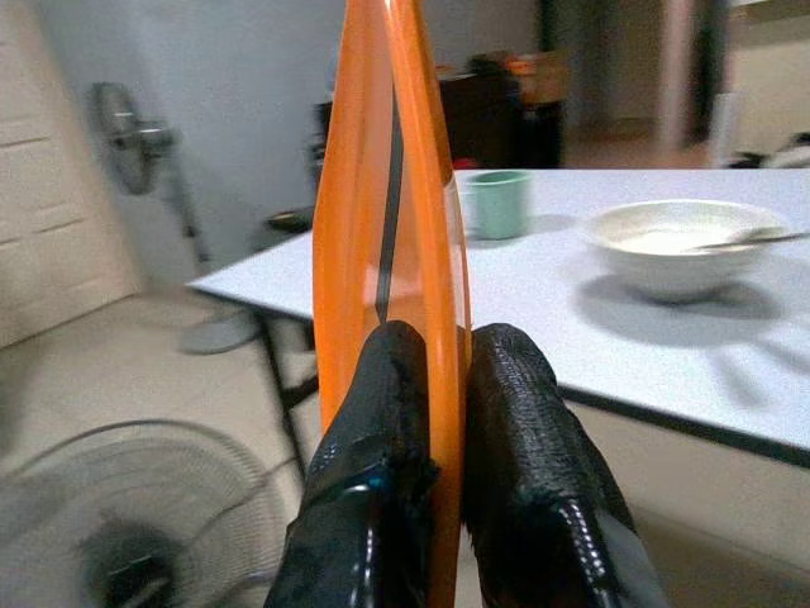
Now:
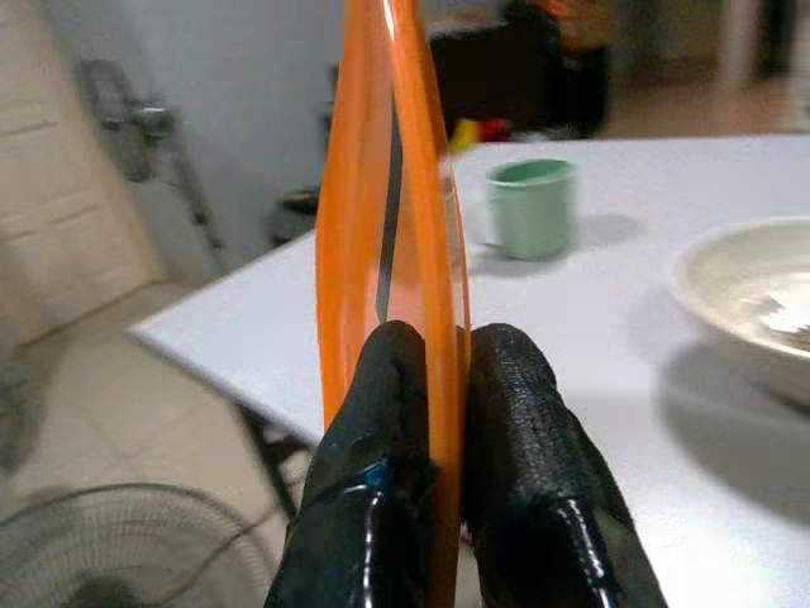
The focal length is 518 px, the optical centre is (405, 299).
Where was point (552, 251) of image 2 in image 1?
[514, 233]
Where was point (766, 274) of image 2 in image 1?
[643, 231]
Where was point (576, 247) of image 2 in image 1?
[530, 232]
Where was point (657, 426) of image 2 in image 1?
[576, 315]
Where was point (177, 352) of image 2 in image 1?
[234, 295]
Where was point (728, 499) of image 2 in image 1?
[611, 342]
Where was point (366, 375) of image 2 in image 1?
on the gripper
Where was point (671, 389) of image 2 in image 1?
[586, 299]
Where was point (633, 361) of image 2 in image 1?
[564, 287]
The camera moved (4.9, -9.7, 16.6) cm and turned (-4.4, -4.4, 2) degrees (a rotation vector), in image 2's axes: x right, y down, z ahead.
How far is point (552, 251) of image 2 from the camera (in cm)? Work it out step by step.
Same point in image 1: (514, 233)
Lens distortion: small
With the camera's turn undone = (514, 233) rotated by (4.4, 4.4, -2) degrees = (555, 186)
Shift in y = 186 - 251 = -65 px
Pixels from centre = 186 - 299 = -113 px
Depth = (focal length · move down - pixels from centre · move ahead) / shift = (518 · (-9.7) - (-113) · 16.6) / (-65) = (-5024.6 - (-1875.8)) / (-65) = -3148.8 / (-65) = 48.4 cm
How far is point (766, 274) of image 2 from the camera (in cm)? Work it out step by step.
Same point in image 1: (643, 231)
Lens distortion: small
With the camera's turn undone = (643, 231) rotated by (4.4, 4.4, -2) degrees = (693, 177)
Shift in y = 177 - 274 = -97 px
Pixels from centre = 177 - 299 = -122 px
Depth = (focal length · move down - pixels from centre · move ahead) / shift = (518 · (-9.7) - (-122) · 16.6) / (-97) = (-5024.6 - (-2025.2)) / (-97) = -2999.4 / (-97) = 30.9 cm
